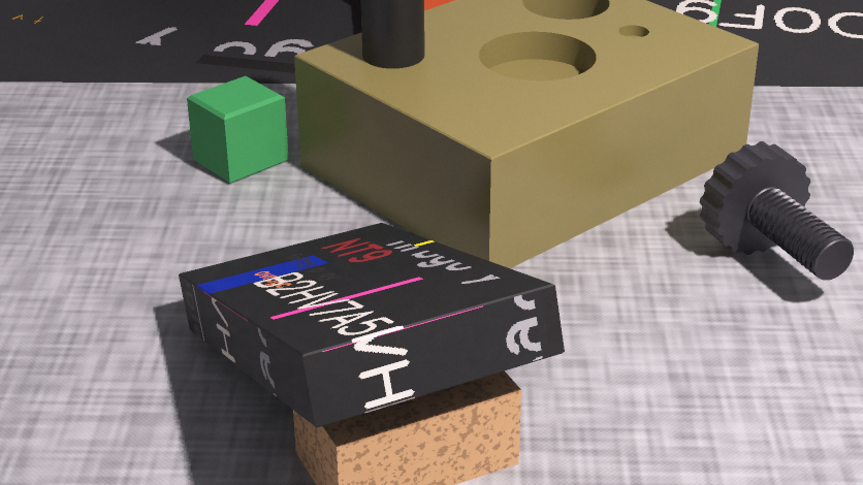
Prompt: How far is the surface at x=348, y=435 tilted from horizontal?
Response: About 0°.

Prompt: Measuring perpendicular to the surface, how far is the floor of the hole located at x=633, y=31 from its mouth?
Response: About 0.4 centimetres.

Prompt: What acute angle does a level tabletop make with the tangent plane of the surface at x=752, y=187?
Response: About 89°.

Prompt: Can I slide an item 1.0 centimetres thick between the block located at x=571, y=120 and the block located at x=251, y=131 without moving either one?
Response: No.

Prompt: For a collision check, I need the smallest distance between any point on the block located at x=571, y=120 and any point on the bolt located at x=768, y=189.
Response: About 3.4 centimetres.

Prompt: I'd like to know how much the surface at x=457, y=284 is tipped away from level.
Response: About 20°.

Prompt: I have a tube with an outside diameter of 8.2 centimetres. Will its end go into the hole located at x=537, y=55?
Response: No.

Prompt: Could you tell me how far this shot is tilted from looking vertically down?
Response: About 58°.

